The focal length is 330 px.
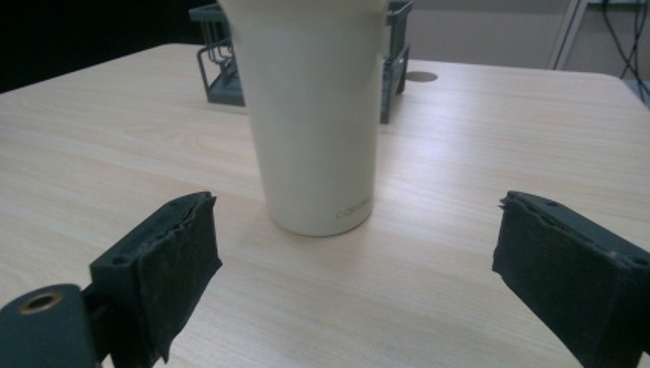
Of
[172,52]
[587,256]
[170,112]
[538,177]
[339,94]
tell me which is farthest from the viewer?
[172,52]

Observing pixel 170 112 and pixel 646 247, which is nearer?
pixel 646 247

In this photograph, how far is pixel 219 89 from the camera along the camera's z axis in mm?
412

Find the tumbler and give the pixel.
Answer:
(315, 115)

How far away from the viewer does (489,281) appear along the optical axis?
189mm

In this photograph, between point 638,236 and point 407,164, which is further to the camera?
point 407,164

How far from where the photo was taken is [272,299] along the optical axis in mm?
183

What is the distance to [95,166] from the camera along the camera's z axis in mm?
305

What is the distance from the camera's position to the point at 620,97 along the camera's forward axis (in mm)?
394

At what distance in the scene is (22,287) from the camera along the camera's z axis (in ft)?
0.64

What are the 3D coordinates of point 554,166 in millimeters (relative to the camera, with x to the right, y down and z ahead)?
(196, -16, 281)

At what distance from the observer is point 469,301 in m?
0.18

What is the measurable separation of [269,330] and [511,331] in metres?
0.12

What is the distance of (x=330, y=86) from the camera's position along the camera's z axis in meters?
0.16

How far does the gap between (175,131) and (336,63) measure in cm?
26.2

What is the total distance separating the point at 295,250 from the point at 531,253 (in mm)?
149

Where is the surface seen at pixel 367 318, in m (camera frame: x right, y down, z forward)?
(0.023, 0.069, 0.173)

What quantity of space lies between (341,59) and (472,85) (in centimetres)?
34.9
